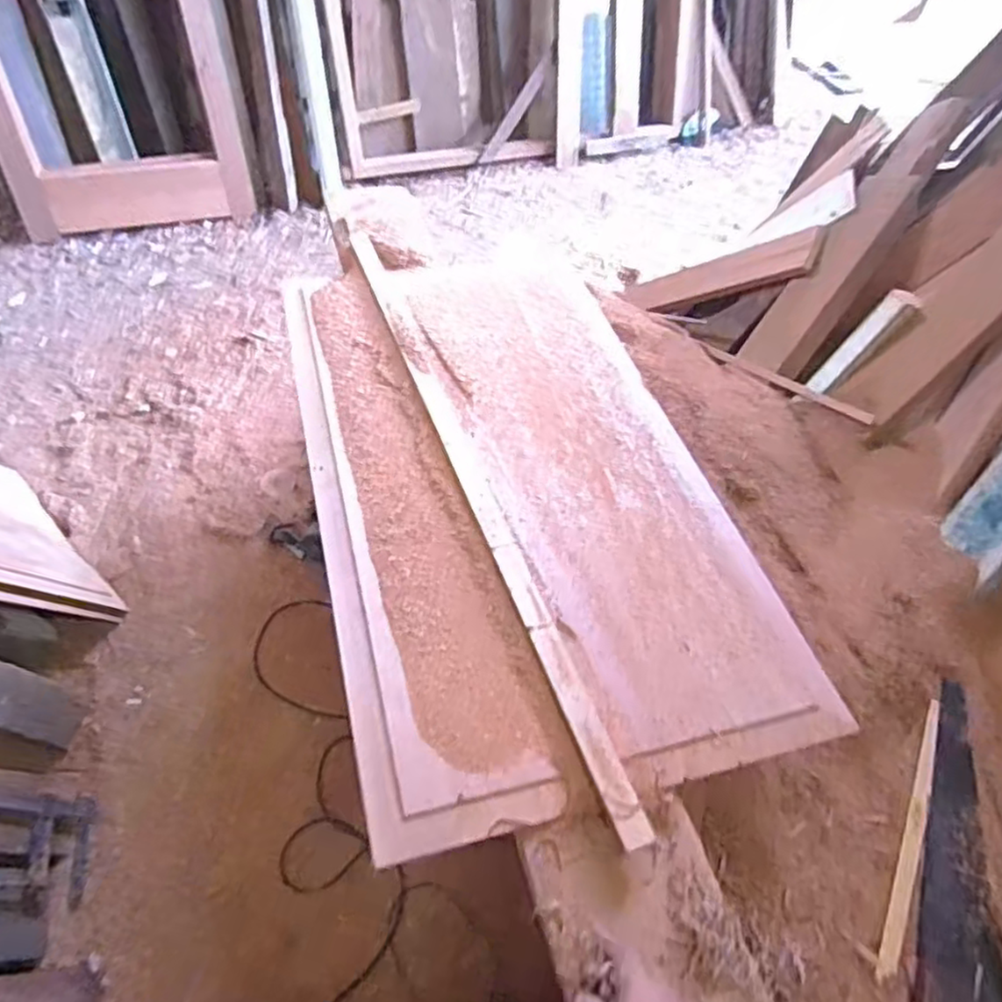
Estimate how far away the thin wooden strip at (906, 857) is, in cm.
96.5
